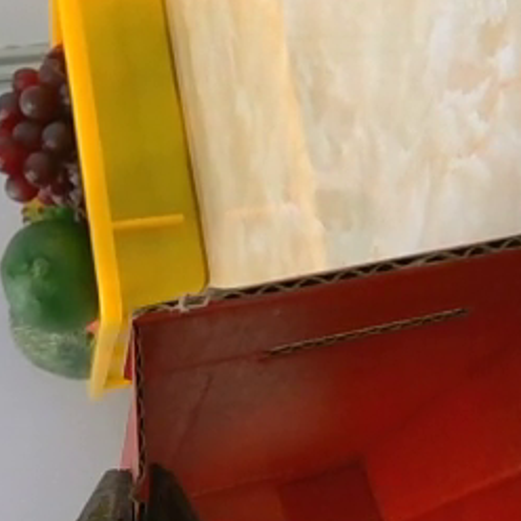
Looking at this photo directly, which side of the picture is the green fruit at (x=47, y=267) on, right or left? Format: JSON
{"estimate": "left"}

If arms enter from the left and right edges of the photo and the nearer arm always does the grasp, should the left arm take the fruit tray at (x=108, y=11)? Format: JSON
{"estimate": "yes"}

